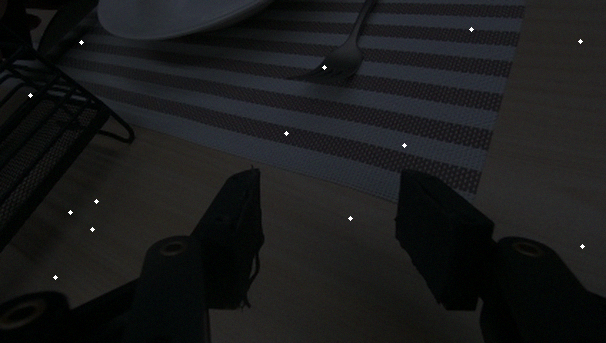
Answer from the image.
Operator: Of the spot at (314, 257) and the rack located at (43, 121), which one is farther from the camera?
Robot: The rack located at (43, 121)
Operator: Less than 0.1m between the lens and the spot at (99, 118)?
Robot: No
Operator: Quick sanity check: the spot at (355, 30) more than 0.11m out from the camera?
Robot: Yes
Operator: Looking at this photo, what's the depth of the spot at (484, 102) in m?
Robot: About 0.150m
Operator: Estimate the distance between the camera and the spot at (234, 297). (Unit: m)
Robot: About 0.072m
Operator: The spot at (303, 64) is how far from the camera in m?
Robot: About 0.200m
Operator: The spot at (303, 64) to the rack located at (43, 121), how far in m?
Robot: About 0.146m
